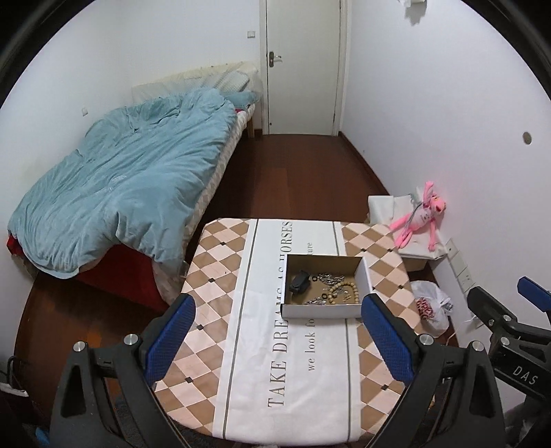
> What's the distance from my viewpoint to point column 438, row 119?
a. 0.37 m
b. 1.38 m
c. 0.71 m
c. 0.71 m
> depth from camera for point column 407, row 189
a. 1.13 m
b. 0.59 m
a. 1.13 m
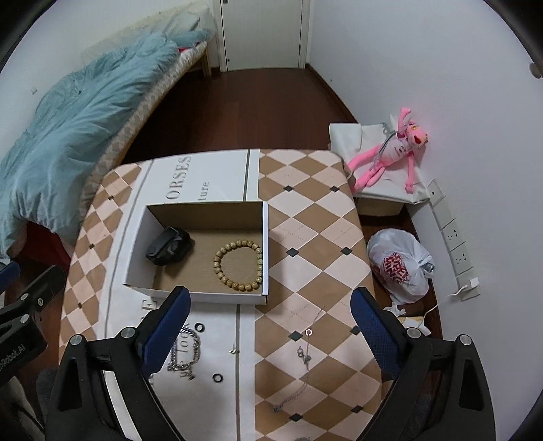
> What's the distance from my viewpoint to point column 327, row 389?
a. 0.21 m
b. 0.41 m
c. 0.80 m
a. 0.21 m
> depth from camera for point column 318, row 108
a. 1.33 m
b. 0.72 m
a. 1.33 m
